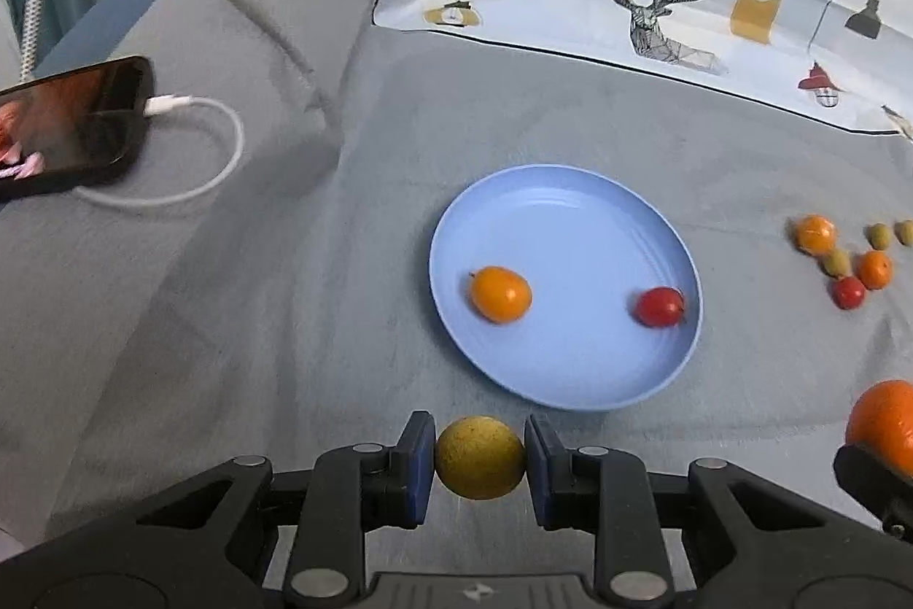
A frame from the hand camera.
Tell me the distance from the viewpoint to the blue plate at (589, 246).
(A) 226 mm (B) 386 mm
(B) 386 mm
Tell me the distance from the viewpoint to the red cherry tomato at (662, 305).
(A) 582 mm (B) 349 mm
(B) 349 mm
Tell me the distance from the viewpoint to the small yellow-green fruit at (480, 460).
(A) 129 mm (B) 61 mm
(A) 129 mm
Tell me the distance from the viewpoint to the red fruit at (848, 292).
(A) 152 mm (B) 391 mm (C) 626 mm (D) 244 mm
(B) 391 mm
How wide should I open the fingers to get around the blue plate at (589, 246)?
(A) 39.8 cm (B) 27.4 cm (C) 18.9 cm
(C) 18.9 cm
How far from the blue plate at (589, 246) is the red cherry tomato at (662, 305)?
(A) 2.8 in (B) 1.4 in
(A) 2.8 in
